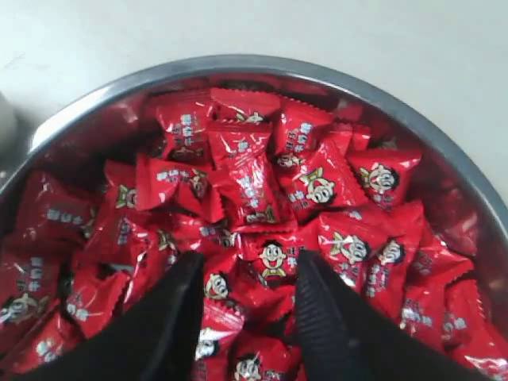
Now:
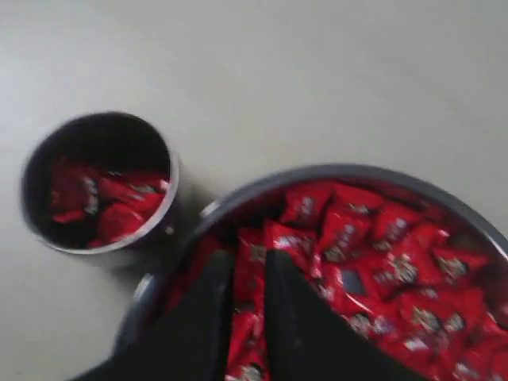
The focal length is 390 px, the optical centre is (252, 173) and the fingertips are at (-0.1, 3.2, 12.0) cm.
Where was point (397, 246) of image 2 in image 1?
[307, 159]
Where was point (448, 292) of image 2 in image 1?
[376, 212]
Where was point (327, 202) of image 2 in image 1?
[210, 118]
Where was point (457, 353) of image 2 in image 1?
[398, 292]
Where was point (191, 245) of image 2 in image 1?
[13, 186]
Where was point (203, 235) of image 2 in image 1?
[30, 170]
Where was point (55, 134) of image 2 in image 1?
out of view
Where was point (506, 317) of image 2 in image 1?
[462, 237]
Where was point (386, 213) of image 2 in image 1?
[287, 119]
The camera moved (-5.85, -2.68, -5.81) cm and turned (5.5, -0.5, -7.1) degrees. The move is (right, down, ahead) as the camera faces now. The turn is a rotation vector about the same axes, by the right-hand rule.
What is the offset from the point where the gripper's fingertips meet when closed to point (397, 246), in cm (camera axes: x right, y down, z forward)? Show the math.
Match in image 1: (307, 159)
Lens distortion: small
Corrected for the turn = (307, 159) rotated by (-5.5, 0.5, 7.1) degrees = (310, 204)
Shift in x = 310 − 397 = -87 px
Pixels from centre = 310 − 252 = 58 px
Depth = (focal length × move right − pixels from centre × move ahead) / shift = (390 × (-5.85) − 58 × (-5.81)) / (-87) = (-2281.5 − (-336.98)) / (-87) = -1944.52 / (-87) = 22.4 cm
Right of the camera = (x − centre x) × depth / focal length = (397 − 252) × 22.4 / 390 = 8.3 cm
Down from the camera = (y − centre y) × depth / focal length = (246 − 173) × 22.4 / 390 = 4.2 cm
Offset = (right, down, depth) − fingertips = (8.3, 4.2, 22.4) − (-0.1, 3.2, 12.0) = (8.4, 1.0, 10.4) cm
Between the fingers? no
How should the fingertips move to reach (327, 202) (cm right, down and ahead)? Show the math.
Match in image 1: (210, 118)
Lens distortion: small
Corrected for the turn = (210, 118) rotated by (-5.5, 0.5, 7.1) degrees = (219, 151)
Shift in x = 219 − 327 = -108 px
Pixels from centre = 219 − 252 = -33 px
Depth = (focal length × move right − pixels from centre × move ahead) / shift = (390 × (-5.85) − (-33) × (-5.81)) / (-108) = (-2281.5 − 191.73) / (-108) = -2473.23 / (-108) = 22.9 cm
Right of the camera = (x − centre x) × depth / focal length = (327 − 252) × 22.9 / 390 = 4.4 cm
Down from the camera = (y − centre y) × depth / focal length = (202 − 173) × 22.9 / 390 = 1.7 cm
Offset = (right, down, depth) − fingertips = (4.4, 1.7, 22.9) − (-0.1, 3.2, 12.0) = (4.5, -1.5, 10.9) cm
Between the fingers? no
